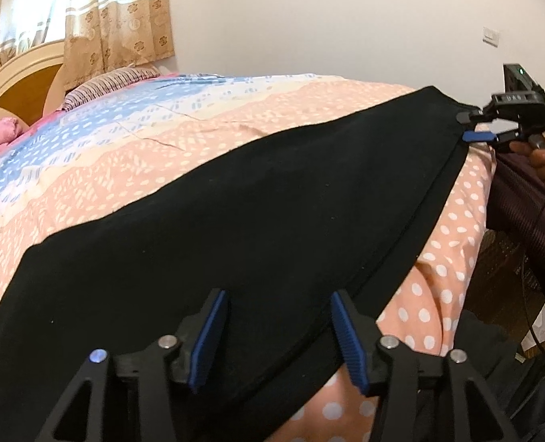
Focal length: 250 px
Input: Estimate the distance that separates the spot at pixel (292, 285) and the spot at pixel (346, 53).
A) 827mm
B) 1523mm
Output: B
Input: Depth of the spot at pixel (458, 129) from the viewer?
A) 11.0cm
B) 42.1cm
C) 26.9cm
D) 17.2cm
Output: C
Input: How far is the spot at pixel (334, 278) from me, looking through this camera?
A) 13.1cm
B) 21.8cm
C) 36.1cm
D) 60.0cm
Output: A
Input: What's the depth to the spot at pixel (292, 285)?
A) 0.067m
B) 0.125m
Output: B
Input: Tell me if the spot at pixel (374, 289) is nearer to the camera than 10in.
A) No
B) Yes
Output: B
